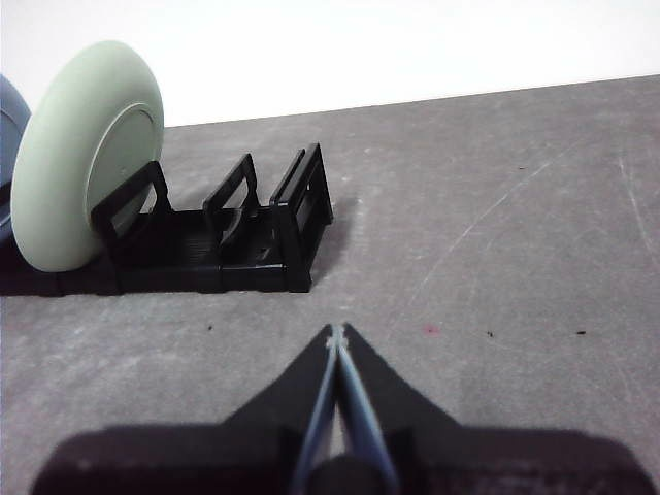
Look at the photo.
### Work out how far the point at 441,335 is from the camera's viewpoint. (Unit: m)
approximately 0.303 m

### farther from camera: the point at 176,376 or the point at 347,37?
the point at 347,37

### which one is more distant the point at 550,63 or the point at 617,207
the point at 550,63

